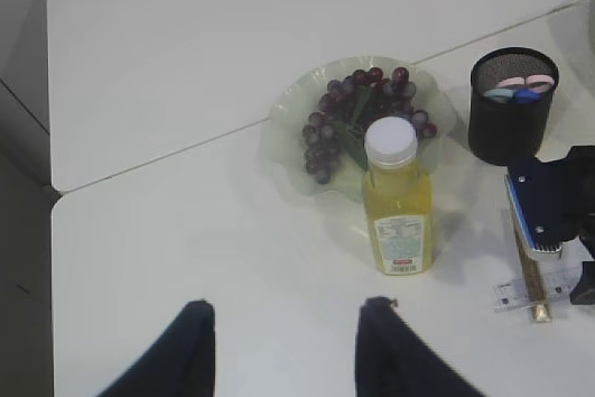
Query: to reach the bottle do the jaws go right? Reply YES or NO.
Result: YES.
Query: Distance the end effector must still advance to draw even with the bottle? Measure in cm. Digits only.
Result: 32.9
